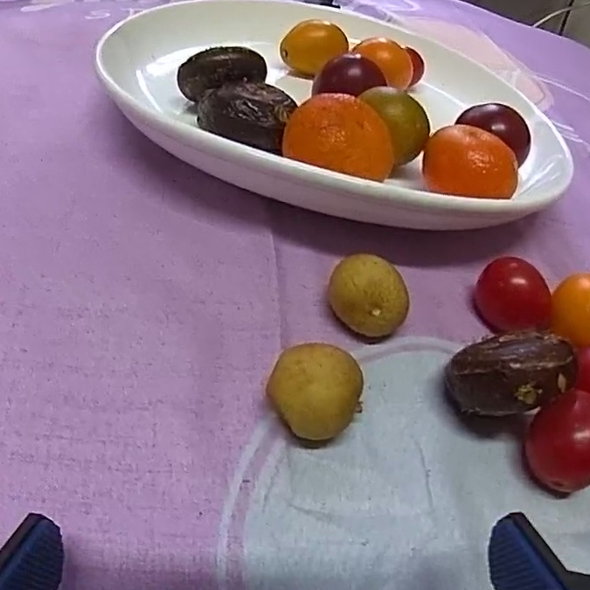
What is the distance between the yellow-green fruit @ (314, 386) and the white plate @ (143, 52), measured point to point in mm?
234 millimeters
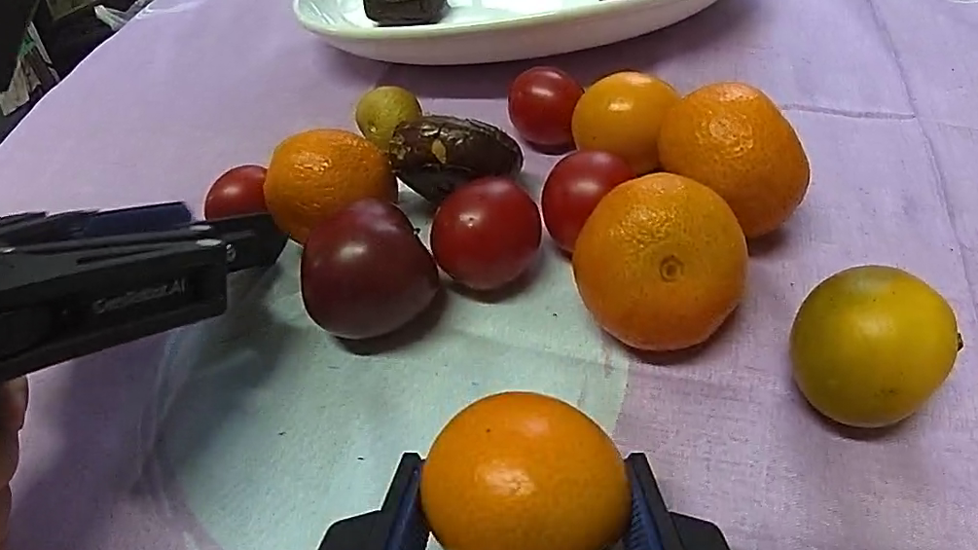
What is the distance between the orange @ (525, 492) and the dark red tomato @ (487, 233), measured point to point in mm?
84 millimeters
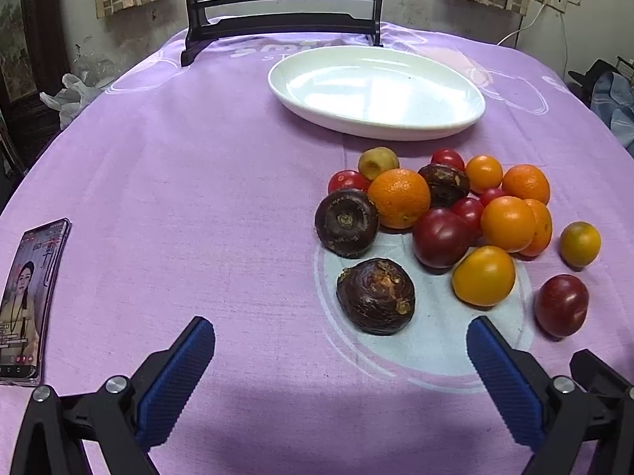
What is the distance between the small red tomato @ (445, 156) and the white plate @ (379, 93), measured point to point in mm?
156 millimeters
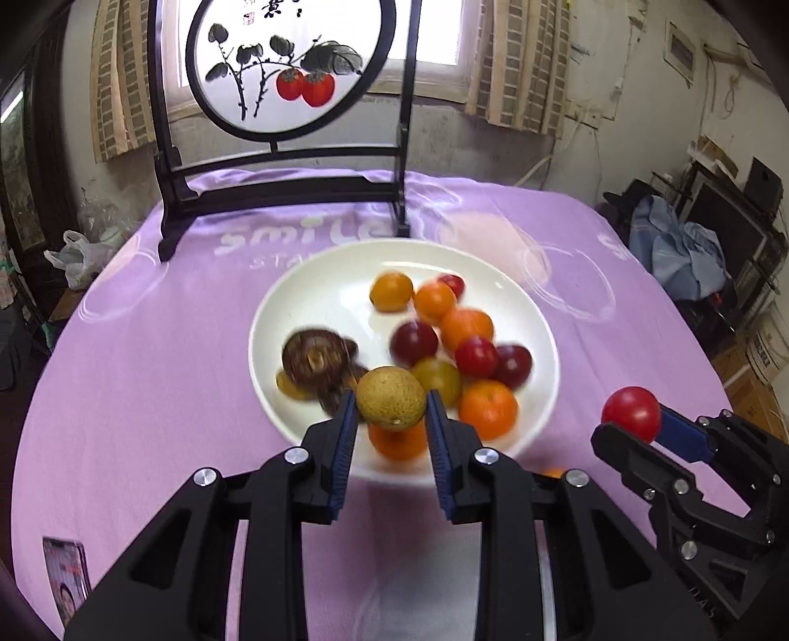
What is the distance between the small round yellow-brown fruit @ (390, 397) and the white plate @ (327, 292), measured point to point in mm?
202 millimeters
